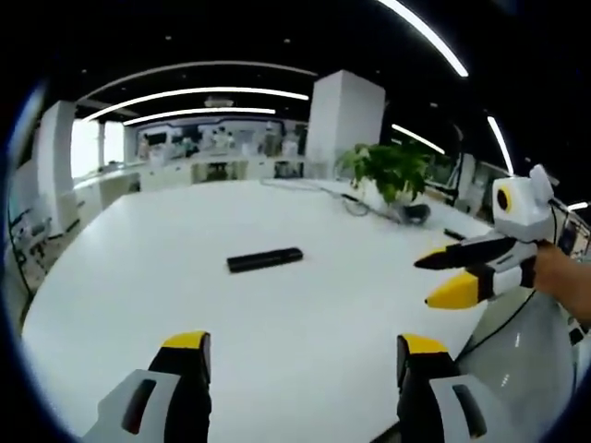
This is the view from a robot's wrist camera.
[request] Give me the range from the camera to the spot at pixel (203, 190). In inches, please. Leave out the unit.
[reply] 32
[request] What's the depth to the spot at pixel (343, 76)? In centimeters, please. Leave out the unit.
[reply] 244
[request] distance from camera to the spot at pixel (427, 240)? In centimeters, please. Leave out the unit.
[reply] 57
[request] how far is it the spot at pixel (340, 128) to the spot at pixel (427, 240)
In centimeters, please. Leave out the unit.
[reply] 295
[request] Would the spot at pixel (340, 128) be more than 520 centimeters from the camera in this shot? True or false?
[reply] false
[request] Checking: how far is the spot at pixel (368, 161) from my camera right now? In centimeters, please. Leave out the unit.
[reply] 68
